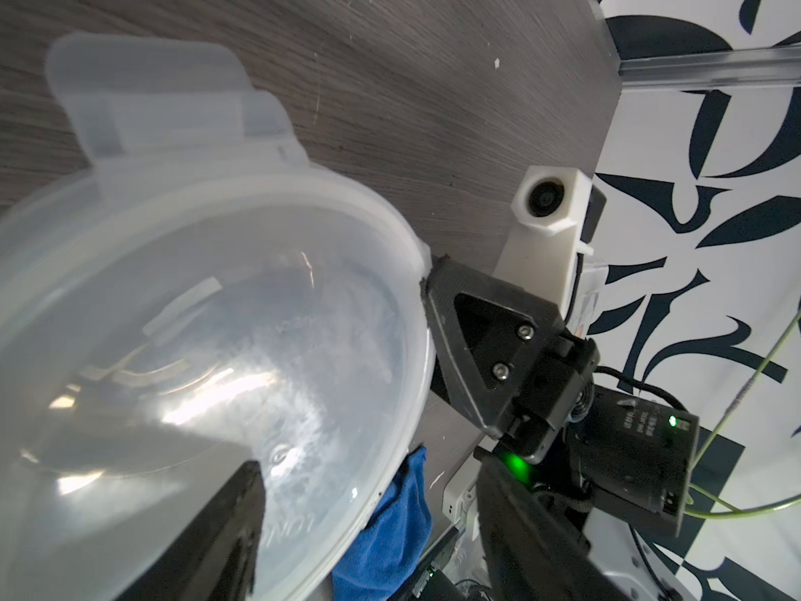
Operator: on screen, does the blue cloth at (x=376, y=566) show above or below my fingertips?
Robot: Below.
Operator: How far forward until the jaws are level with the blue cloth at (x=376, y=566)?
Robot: 10.0 cm.
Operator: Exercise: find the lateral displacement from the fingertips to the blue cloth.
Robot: Right 1.2 cm.
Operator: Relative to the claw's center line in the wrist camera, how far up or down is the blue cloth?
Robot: Down 25.3 cm.
